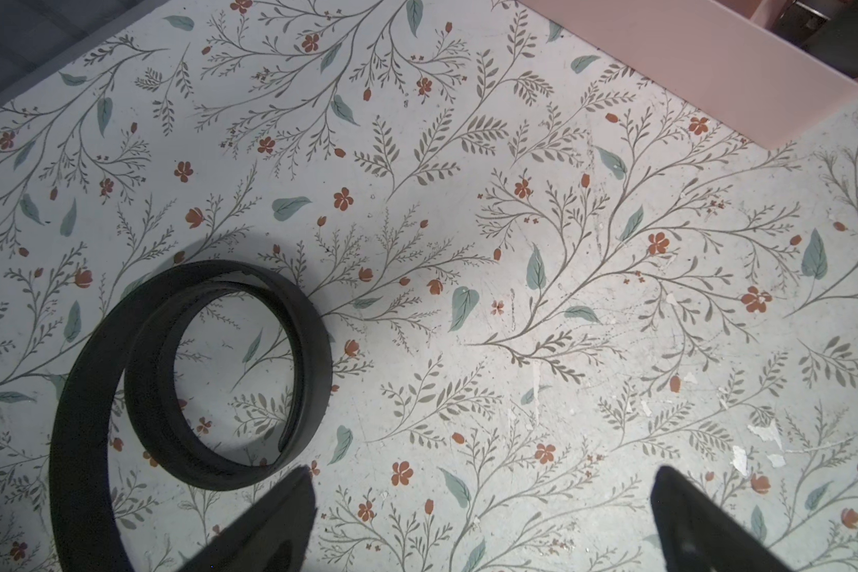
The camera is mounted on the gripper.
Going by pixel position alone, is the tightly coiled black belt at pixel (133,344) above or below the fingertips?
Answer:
above
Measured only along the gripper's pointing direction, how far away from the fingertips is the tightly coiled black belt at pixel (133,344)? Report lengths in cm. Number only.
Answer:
13.6
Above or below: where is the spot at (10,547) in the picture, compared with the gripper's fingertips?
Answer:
below
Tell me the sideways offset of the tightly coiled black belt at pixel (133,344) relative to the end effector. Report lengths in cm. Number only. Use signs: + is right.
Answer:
-24.3
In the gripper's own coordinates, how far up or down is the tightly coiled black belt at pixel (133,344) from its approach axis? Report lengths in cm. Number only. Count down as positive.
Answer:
5.5
